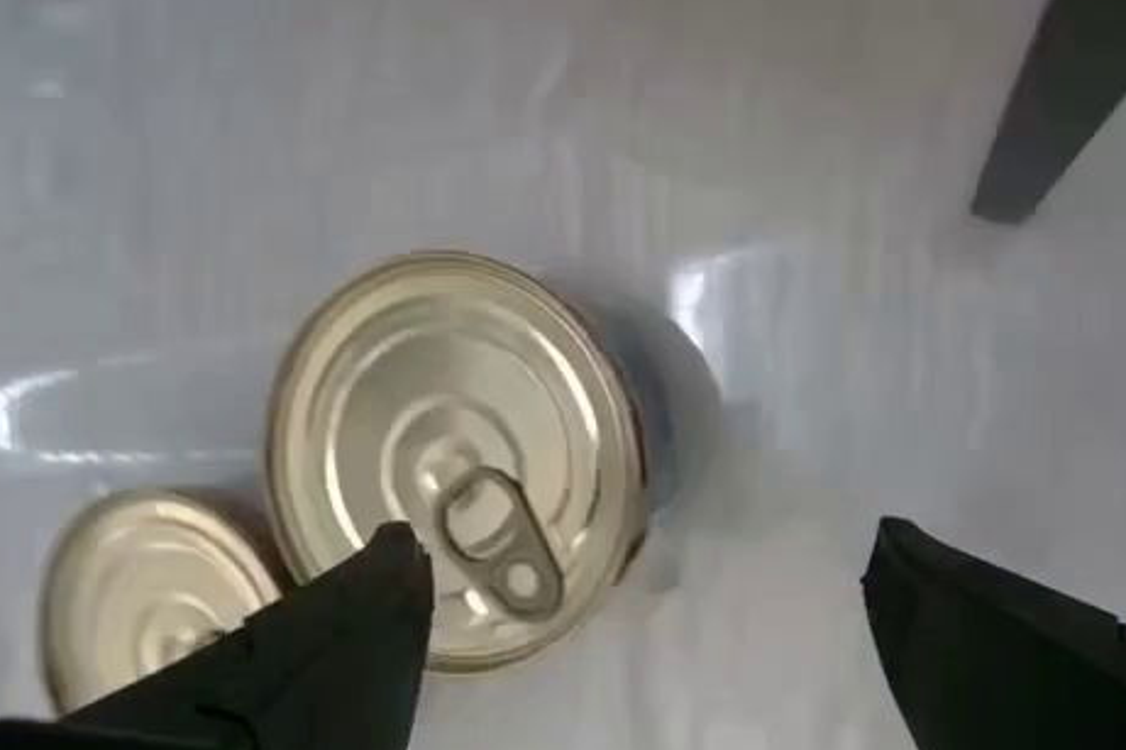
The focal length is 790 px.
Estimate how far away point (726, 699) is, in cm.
19.0
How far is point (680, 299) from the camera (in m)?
0.19
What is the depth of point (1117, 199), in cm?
15.5
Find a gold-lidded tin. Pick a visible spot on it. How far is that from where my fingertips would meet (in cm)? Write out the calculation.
Where the fingertips would meet: at (647, 566), depth ≈ 11.0 cm
Gold-lidded tin: at (450, 384), depth ≈ 16.2 cm
Ahead = object depth - fingertip depth = 16.2 - 11.0 = 5.2 cm
Right of the fingertips ≈ -3.5 cm
Down from the fingertips ≈ -2.8 cm
Total distance = √(ahead² + right² + down²) = √(5.2² + (-3.5)² + (-2.8)²) = 6.9 cm
